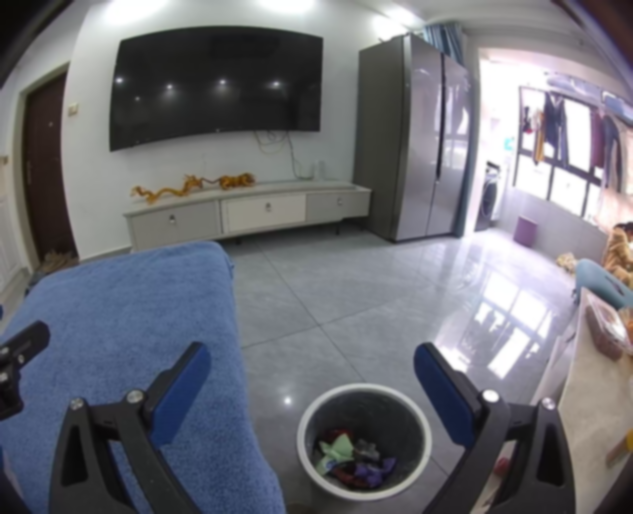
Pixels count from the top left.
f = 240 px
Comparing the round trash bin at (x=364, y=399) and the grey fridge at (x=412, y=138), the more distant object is the grey fridge.
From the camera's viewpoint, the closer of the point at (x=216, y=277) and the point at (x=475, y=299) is the point at (x=216, y=277).
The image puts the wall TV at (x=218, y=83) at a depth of 4 ft.
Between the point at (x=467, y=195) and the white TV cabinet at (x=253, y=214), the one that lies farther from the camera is the point at (x=467, y=195).
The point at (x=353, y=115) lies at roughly 6 ft from the camera.
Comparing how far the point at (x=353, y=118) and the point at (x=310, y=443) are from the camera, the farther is the point at (x=353, y=118).
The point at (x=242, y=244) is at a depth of 6 ft.
